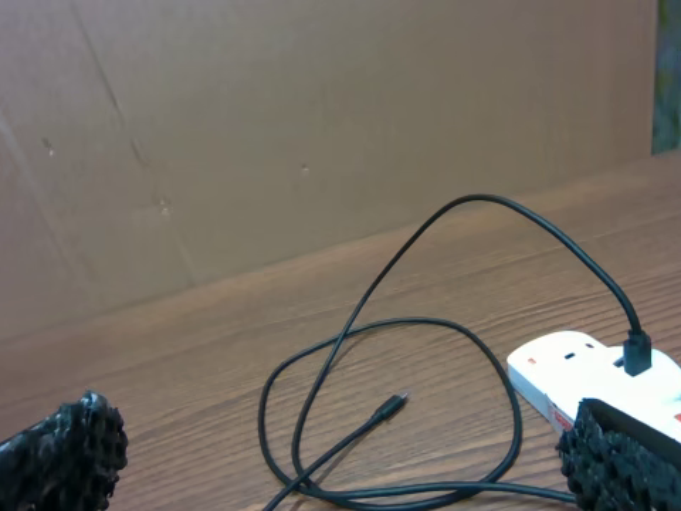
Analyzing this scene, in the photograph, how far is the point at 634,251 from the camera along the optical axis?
43.2 cm

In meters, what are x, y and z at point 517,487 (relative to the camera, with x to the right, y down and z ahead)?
(0.099, 0.130, 0.254)

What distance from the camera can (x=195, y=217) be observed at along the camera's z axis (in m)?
0.610

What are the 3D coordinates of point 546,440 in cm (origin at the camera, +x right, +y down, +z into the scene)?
(12.9, 11.5, 28.3)

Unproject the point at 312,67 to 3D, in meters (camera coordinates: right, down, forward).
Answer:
(-0.033, -0.225, 0.550)

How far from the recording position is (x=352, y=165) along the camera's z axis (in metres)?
0.600

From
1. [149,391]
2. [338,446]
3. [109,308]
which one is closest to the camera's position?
[338,446]

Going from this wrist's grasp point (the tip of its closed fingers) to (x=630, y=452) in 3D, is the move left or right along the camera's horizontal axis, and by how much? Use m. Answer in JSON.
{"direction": "right", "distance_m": 0.046}

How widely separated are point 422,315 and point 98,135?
1.442 feet

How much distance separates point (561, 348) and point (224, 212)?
1.450 feet

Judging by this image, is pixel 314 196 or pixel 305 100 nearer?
pixel 305 100

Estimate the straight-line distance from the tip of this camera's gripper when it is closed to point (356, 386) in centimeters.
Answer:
29.6

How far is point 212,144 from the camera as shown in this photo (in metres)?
0.575

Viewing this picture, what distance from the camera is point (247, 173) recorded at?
1.947ft

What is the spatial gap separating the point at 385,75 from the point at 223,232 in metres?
0.289

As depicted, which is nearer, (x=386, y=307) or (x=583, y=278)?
(x=583, y=278)

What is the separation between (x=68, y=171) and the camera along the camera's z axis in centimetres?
57.4

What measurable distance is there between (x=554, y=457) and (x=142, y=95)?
0.551 m

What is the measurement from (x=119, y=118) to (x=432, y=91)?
0.382 metres

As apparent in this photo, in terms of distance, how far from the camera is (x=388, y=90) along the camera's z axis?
22.31 inches

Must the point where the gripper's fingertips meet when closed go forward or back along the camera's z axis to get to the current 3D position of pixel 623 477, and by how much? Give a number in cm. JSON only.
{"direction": "back", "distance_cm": 1.8}

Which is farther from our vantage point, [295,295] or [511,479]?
[295,295]

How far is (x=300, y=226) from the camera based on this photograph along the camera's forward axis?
627mm

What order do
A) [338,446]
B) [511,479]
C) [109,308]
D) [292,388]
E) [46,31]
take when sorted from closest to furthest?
[511,479] < [338,446] < [292,388] < [46,31] < [109,308]

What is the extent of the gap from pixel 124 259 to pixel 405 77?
437 millimetres

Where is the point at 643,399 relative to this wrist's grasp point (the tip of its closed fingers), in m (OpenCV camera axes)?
(0.155, 0.040, 0.138)

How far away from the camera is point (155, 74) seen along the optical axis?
540 millimetres
